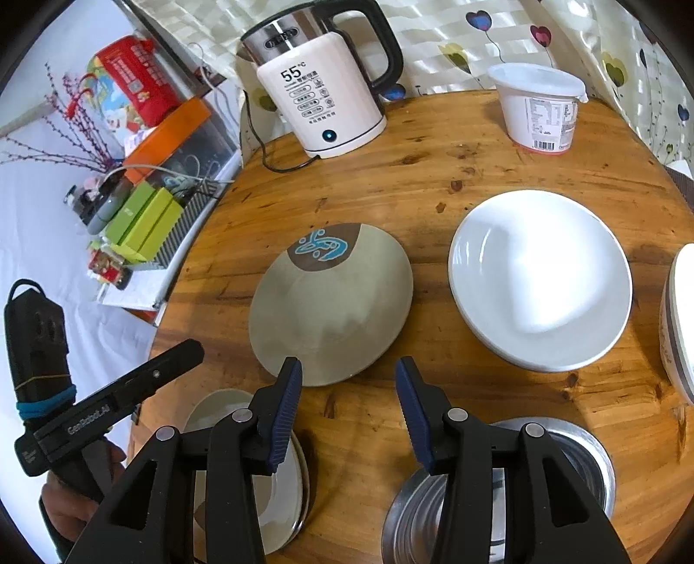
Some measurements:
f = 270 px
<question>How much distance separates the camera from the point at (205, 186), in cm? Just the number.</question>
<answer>49.9</answer>
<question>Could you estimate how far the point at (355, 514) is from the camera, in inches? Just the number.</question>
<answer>5.4</answer>
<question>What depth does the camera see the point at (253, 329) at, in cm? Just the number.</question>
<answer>22.8</answer>
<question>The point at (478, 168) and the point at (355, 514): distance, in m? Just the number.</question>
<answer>0.332</answer>
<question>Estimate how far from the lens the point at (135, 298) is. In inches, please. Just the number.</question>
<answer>18.8</answer>
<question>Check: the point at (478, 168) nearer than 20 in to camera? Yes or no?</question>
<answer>yes</answer>
